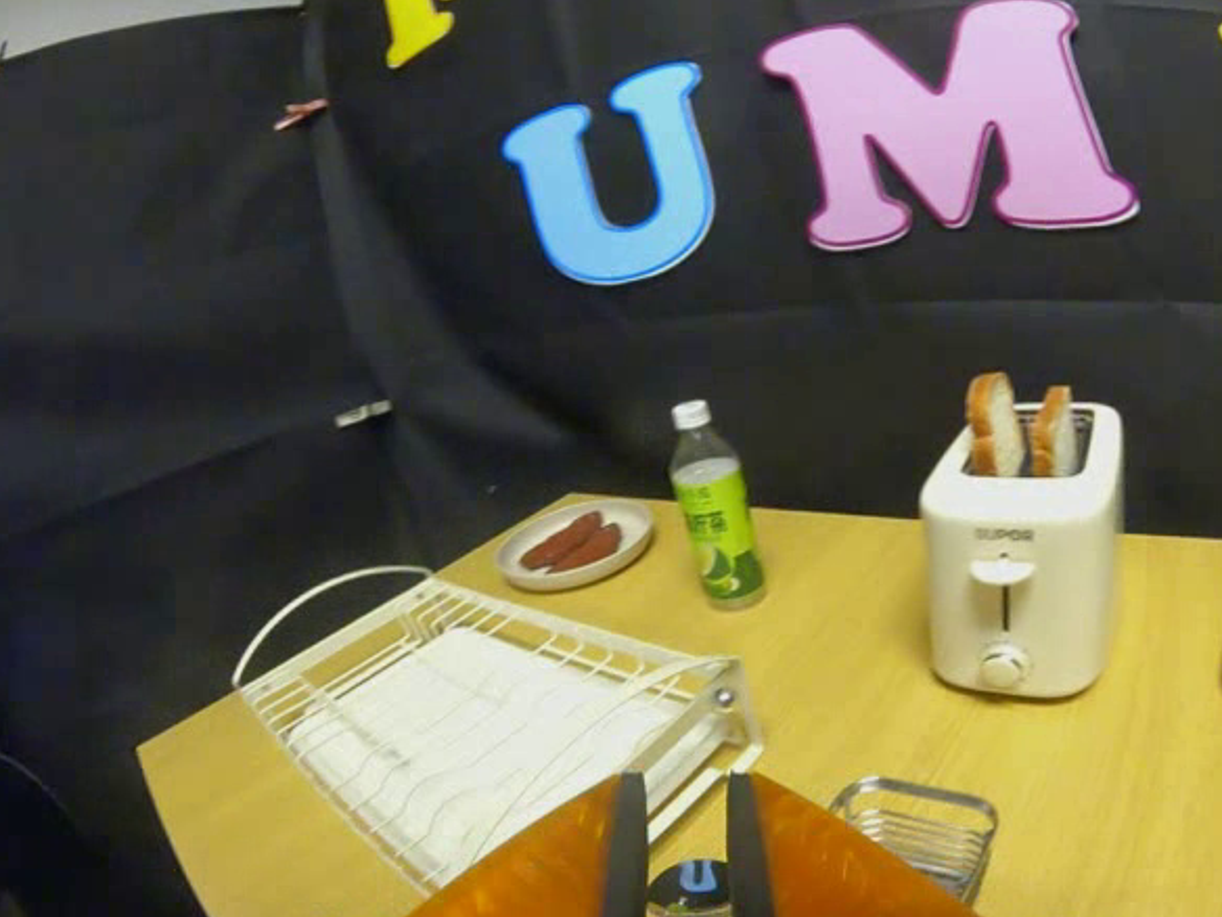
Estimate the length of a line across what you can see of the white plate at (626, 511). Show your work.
Real size: about 19.8 cm
Edge pixels: (501, 570), (652, 519)
Apparent size = sqrt((652 - 501)^2 + (570 - 519)^2) = 159 px
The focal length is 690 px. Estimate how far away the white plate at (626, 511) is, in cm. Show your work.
Distance = focal length * real size / apparent size = 690 * 19.8 / 159 = 85.9 cm
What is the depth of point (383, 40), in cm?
82.7
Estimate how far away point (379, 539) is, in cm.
121.2
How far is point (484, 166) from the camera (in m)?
0.86
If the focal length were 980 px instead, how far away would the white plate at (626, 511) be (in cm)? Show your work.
Distance = focal length * real size / apparent size = 980 * 19.8 / 159 = 122.0 cm
